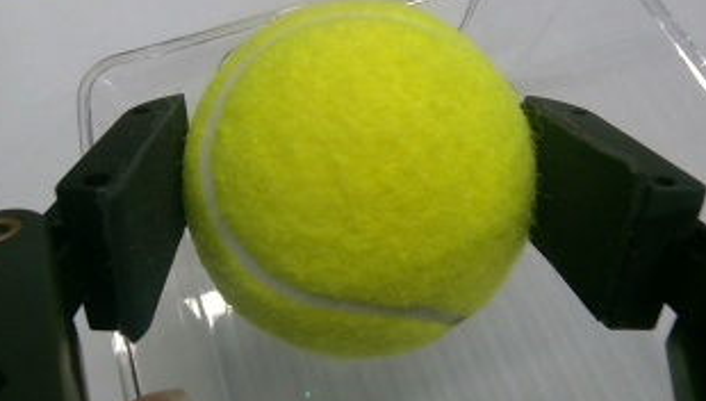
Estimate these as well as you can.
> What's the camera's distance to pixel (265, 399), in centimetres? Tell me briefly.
In camera coordinates, pixel (265, 399) has a depth of 16.4 centimetres.
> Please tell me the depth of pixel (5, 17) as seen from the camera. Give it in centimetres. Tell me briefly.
From the lens, pixel (5, 17) is about 22.6 centimetres away.
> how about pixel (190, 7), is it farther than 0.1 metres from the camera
Yes
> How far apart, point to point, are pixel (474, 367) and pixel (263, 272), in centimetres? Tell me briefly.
Between pixel (474, 367) and pixel (263, 272), the distance is 11.1 centimetres.
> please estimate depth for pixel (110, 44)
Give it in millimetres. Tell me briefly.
Relative to the camera, pixel (110, 44) sits at a depth of 225 millimetres.
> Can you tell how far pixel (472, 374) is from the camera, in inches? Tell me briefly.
From where the picture was taken, pixel (472, 374) is about 6.8 inches away.
